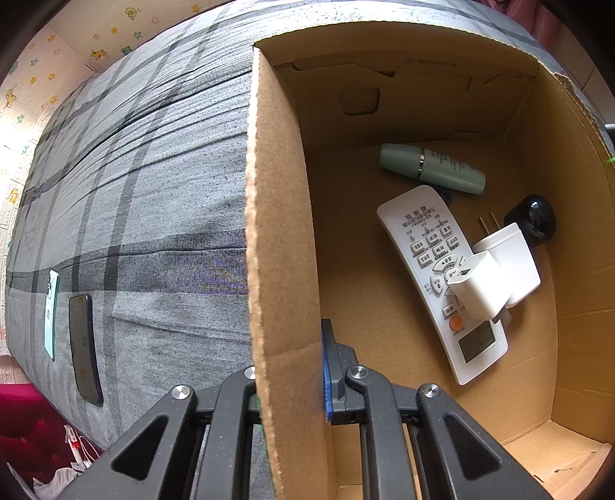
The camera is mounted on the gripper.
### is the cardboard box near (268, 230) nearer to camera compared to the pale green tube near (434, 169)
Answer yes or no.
Yes

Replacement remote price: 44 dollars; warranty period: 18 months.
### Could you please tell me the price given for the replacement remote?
The replacement remote is priced at 44 dollars.

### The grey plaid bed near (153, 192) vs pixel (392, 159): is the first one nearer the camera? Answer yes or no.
No

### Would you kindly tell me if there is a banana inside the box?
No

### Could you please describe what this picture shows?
A gripper reaches to the edge of an open container holding a few small household items, set on a grey plaid fabric surface.

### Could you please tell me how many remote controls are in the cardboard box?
Just one

